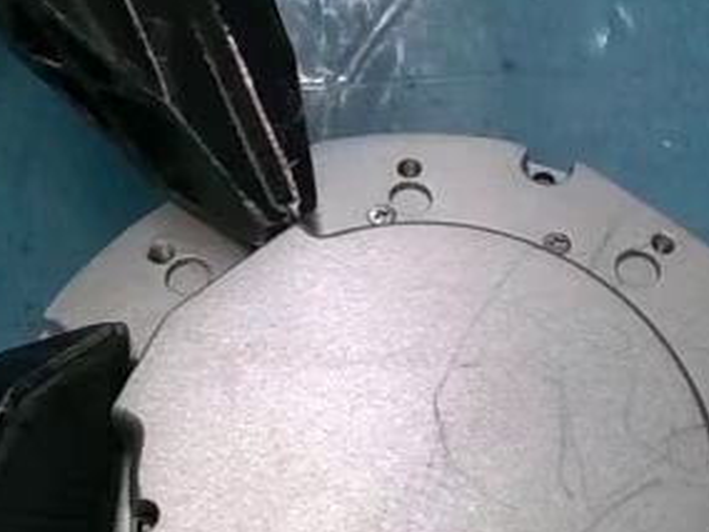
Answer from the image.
depth at point (667, 273) (mm): 103
point (695, 425) distance to camera (mm): 88
distance to point (445, 6) minus distance to point (270, 141) (mm): 68
depth of point (570, 263) (mm): 99
